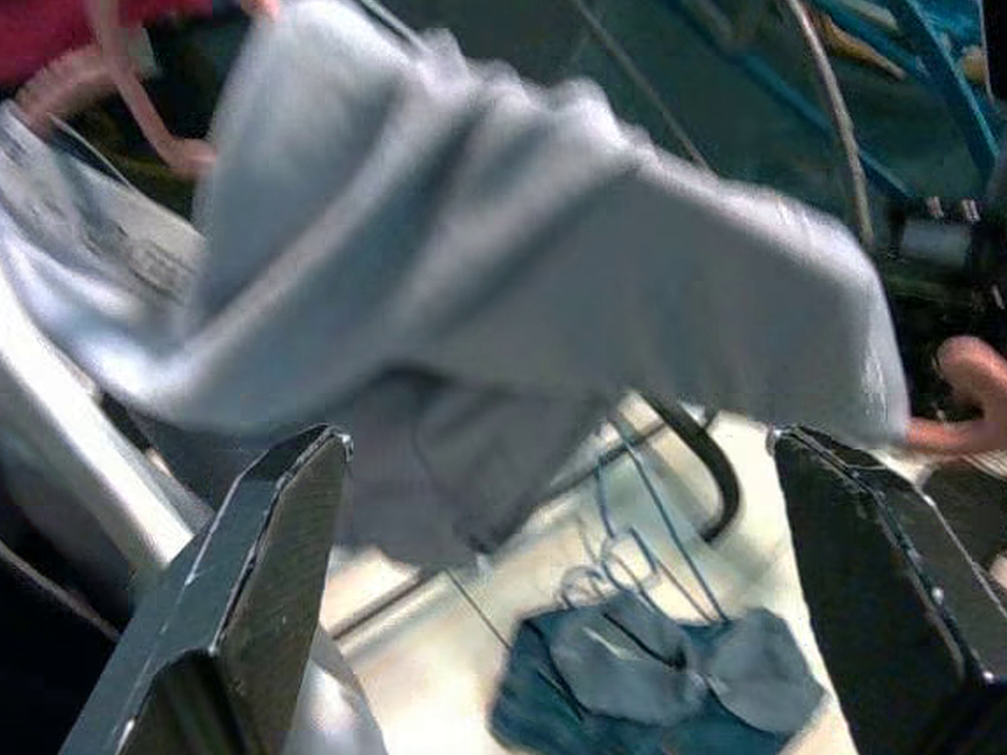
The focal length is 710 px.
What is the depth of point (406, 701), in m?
0.844
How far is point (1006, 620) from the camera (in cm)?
6.6
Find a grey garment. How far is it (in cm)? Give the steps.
Position in the image: (631, 664)
Opposite edges: (550, 648), (814, 679)
Size in the image = √((814 - 550)² + (679 - 648)²) = 266 px
True size ≈ 34.0 cm
Depth = focal length · true size / size in the image = 710 · 34.0 / 266 = 90.8 cm
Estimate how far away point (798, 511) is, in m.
0.100
